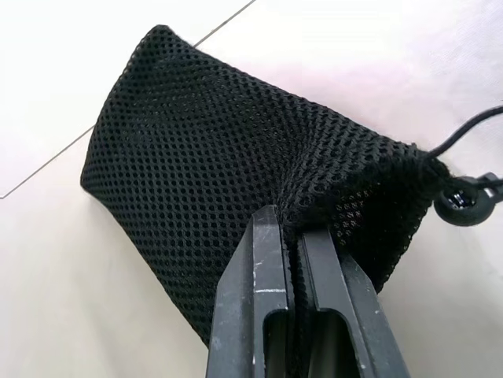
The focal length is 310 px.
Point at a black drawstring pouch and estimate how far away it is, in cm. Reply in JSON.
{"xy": [198, 145], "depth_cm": 13.3}
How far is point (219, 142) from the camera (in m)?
0.129
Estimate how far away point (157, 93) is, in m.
0.146
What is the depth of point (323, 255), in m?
0.067
